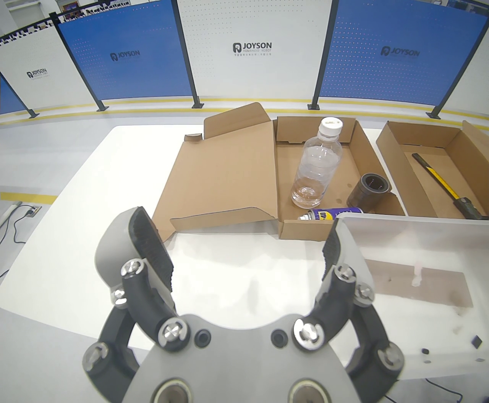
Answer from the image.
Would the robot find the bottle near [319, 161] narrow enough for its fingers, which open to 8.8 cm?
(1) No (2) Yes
2
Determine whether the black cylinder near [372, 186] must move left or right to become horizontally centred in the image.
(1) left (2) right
1
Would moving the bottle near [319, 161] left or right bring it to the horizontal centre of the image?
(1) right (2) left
2
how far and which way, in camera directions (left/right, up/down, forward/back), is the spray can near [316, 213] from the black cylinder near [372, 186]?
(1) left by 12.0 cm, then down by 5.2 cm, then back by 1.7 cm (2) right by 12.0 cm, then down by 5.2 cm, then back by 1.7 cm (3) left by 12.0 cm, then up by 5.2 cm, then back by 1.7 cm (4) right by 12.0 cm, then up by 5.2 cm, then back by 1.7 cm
1
